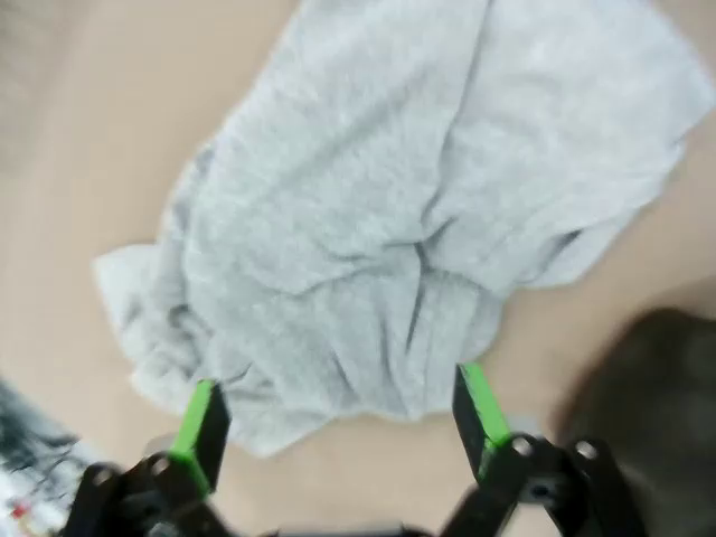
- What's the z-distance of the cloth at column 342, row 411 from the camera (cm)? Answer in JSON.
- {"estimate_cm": 20}
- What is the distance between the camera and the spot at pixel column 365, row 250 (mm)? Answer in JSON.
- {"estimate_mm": 163}
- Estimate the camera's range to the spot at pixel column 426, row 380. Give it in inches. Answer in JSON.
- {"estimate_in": 8}
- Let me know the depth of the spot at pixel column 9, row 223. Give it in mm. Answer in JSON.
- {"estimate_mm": 205}
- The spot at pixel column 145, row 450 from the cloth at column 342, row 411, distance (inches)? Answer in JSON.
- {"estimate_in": 8}
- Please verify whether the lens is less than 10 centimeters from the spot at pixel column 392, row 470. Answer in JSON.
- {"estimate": false}
